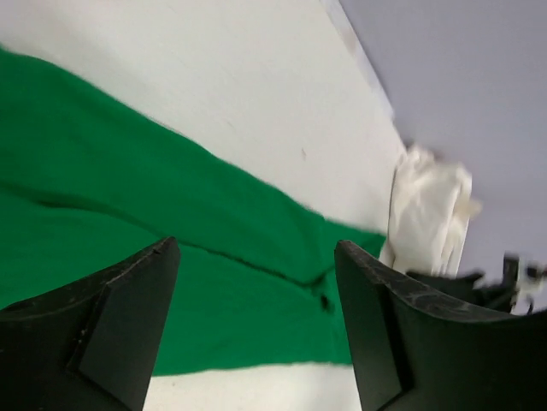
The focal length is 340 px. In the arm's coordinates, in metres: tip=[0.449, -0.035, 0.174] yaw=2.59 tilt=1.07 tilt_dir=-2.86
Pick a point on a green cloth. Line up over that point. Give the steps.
Green cloth: pixel (99, 181)
Going straight down, the gripper lands at: (102, 208)
Offset right in the picture ≈ -0.001 m
Offset up in the picture ≈ 0.019 m
Picture right, in the arm's axes = (cos(yaw), sin(yaw)) = (cos(2.59), sin(2.59)) = (-0.852, 0.524)
Picture up, in the arm's axes = (-sin(yaw), cos(yaw)) = (-0.524, -0.852)
Move = offset right · picture right + offset up · picture up = -0.001 · (-0.852, 0.524) + 0.019 · (-0.524, -0.852) = (-0.009, -0.017) m
Goal = tip + move = (0.449, -0.035) + (-0.009, -0.017) = (0.440, -0.052) m
Distance to move = √((-0.009)² + (-0.017)²) = 0.019 m
Lined up before the move (within 0.02 m)? 0.019 < 0.02, so yes
